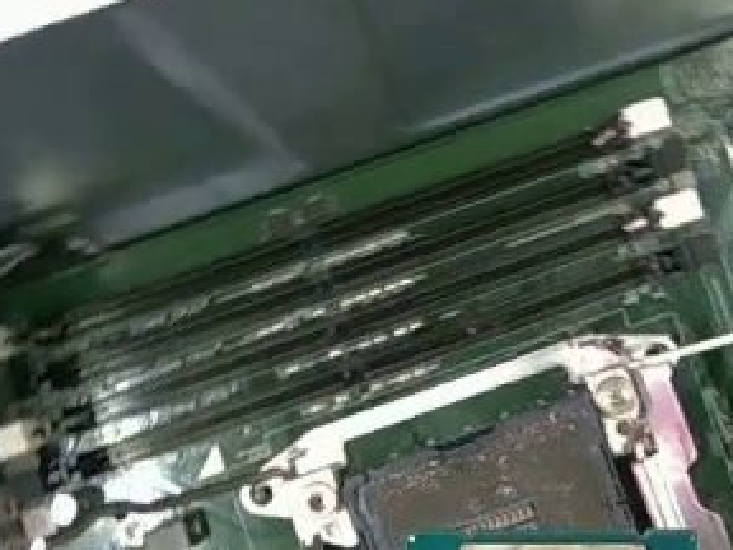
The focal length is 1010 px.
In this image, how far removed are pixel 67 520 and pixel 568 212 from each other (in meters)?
0.13

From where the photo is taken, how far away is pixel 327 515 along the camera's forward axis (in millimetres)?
226

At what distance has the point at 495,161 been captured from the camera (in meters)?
0.23

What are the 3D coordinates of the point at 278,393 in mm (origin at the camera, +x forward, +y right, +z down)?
(229, -19, 26)

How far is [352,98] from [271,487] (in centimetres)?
9.5

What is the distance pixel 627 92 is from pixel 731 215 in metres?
0.04

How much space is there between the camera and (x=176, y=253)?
0.23 metres

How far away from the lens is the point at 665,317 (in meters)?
0.22

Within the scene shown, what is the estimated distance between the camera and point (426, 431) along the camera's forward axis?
8.92 inches

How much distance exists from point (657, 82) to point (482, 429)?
0.291 feet

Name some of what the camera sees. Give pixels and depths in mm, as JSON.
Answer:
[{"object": "open socket", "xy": [497, 485], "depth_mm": 223}]

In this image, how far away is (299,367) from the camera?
23.1 centimetres

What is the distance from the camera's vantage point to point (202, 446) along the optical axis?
23.3 centimetres

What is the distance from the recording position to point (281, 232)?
23.3 cm

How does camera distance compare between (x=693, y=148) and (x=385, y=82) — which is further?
(x=693, y=148)

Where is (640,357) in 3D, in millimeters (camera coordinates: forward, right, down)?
(217, 60, 18)

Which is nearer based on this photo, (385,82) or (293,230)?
(385,82)

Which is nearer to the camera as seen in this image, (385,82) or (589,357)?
(385,82)
